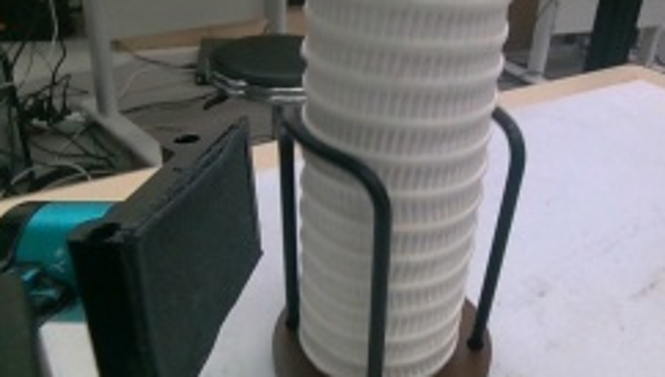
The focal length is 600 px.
Query: I'm checking: point (240, 317) further than 0.47 m from the camera? True or false?
Result: False.
Query: Now find how far point (28, 152) is from point (517, 171). I need it in metres. Just the number.
Result: 1.586
Query: Work out which of point (515, 103) and point (517, 171) is closer to the camera.
Result: point (517, 171)
Query: State how much farther from the camera point (23, 9) is than point (28, 152). I need it in metres. Just the number.
Result: 0.863
Query: Not the pixel distance, the real one: how far is point (528, 251) from point (240, 317)? I need it in metres. Just the number.
Result: 0.182
Query: Which is nearer in depth, point (331, 312) or point (528, 251)?
Result: point (331, 312)
Query: Determine the distance from point (515, 103) to point (23, 9). I need it in metres. Just the number.
Result: 2.392
